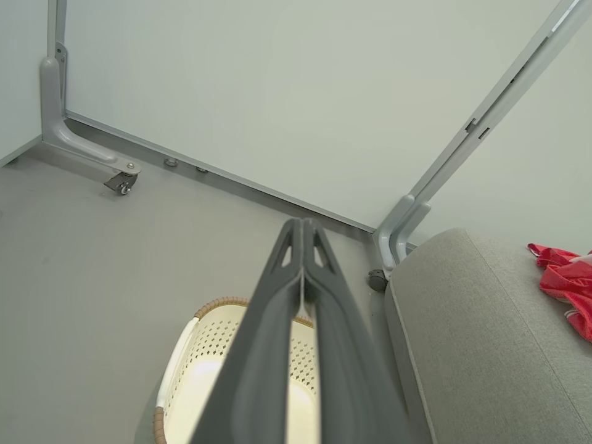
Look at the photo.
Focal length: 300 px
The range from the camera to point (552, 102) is 73.5 centimeters.
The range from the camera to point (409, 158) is 83.7 centimeters.
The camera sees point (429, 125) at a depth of 77.8 centimeters.
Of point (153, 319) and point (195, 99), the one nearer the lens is point (153, 319).
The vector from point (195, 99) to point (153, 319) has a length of 51.1 centimeters.
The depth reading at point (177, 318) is 58.1 centimeters.
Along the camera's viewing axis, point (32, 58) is 51.1 centimeters out.
